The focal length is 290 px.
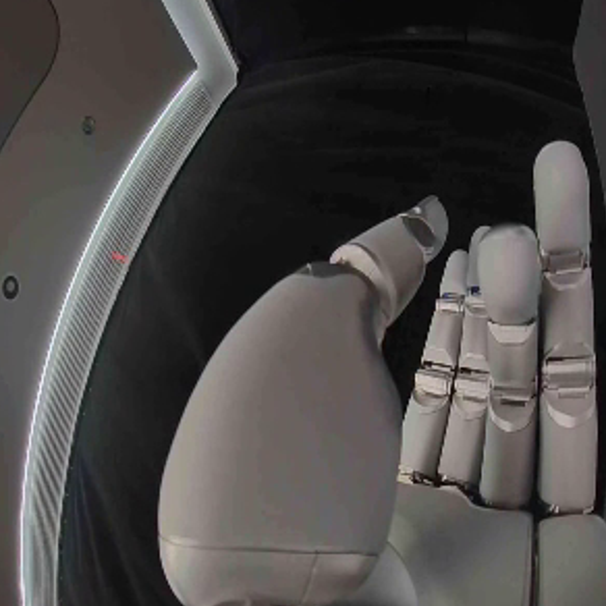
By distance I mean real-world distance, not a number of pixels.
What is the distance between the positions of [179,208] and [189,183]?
4.74 inches

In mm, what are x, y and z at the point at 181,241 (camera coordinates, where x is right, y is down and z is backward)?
(-508, -200, -1141)

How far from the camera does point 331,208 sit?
79.3 cm

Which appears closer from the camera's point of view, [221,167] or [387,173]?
[387,173]

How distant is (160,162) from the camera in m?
1.394

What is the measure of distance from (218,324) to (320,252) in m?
0.354

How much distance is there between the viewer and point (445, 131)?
70.0 centimetres

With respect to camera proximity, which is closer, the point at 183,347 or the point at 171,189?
the point at 183,347

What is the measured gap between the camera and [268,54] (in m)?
1.499

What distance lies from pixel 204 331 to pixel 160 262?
47.2 centimetres

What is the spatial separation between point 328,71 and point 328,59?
114 mm

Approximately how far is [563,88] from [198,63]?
6.154 ft

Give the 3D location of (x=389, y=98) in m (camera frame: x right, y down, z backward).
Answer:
(0.270, -0.582, -0.867)

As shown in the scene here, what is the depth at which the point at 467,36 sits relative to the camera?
824mm

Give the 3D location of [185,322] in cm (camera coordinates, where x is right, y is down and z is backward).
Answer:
(-40.0, 4.9, -94.1)

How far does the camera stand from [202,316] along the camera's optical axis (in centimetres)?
90.6

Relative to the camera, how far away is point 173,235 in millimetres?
1198

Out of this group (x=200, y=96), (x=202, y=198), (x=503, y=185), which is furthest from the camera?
(x=200, y=96)

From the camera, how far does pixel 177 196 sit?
133.7 cm

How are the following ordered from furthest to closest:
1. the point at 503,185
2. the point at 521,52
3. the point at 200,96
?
the point at 200,96
the point at 521,52
the point at 503,185

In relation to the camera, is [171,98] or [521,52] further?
[171,98]

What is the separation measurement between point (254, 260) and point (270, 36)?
124.2 centimetres

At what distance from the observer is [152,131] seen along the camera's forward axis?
1.357 metres
